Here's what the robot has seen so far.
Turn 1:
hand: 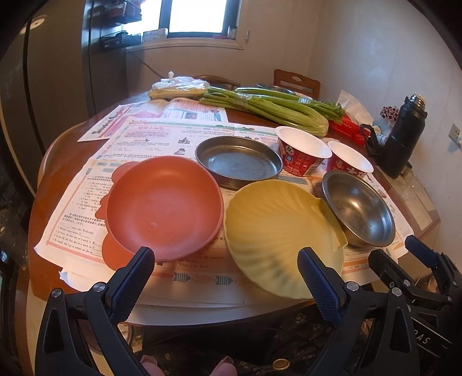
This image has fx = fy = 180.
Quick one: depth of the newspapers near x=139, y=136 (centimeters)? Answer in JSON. {"result_cm": 32.5}
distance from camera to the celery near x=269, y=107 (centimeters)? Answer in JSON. {"result_cm": 44.3}
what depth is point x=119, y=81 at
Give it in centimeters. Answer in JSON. {"result_cm": 89.9}
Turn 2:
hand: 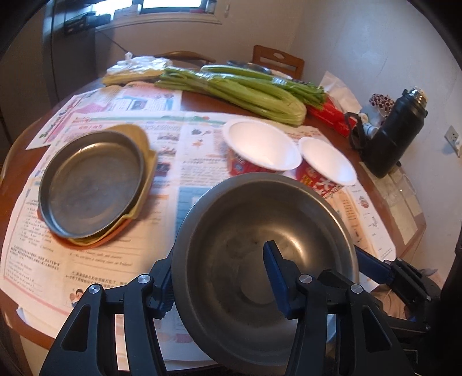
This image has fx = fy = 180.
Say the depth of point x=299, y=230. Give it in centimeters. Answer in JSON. {"result_cm": 15.1}
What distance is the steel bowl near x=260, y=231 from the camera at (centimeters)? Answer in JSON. {"result_cm": 14.9}
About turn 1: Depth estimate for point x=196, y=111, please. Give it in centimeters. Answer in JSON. {"result_cm": 46.2}
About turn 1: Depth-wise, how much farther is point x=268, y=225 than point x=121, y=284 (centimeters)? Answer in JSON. {"result_cm": 13.8}
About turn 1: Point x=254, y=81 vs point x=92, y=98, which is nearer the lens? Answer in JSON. {"result": "point x=92, y=98"}
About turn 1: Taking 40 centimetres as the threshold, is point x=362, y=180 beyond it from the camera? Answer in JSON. {"result": false}
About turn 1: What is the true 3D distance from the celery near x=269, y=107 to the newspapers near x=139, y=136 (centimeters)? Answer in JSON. {"result_cm": 34.6}
